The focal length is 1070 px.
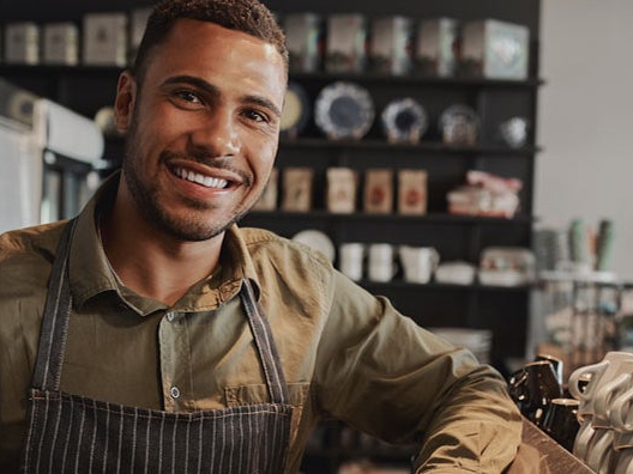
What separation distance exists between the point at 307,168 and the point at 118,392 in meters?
4.30

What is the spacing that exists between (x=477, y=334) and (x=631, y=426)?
440cm

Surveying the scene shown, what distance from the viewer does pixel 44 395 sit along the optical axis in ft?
4.93

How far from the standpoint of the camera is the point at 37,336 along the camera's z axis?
1.52 meters

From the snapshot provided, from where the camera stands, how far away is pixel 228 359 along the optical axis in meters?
1.64

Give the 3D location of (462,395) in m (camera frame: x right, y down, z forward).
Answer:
(0.22, 0.24, 1.64)

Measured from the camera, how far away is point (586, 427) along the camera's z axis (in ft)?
4.44

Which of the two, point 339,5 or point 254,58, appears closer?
point 254,58

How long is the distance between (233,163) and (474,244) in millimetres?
4380

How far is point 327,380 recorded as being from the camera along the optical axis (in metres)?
1.78

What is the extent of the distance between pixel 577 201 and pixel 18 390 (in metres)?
5.09

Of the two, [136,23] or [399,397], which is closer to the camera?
[399,397]

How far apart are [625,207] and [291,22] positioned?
7.27 ft

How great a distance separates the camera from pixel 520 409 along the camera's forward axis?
5.46ft

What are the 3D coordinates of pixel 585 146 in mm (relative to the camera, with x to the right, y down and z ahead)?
(1537, -518, 6197)

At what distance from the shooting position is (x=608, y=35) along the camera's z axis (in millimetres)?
6194

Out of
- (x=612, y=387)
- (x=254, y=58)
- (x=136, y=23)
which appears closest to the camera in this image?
(x=612, y=387)

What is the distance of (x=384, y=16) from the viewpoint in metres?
5.85

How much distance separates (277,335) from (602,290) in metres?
2.82

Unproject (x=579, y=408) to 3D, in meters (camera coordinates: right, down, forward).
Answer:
(0.34, 0.23, 1.42)

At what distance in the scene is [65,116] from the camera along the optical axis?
4186 mm

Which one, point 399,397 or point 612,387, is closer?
point 612,387

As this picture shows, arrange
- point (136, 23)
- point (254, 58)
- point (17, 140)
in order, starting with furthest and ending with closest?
point (136, 23) > point (17, 140) > point (254, 58)
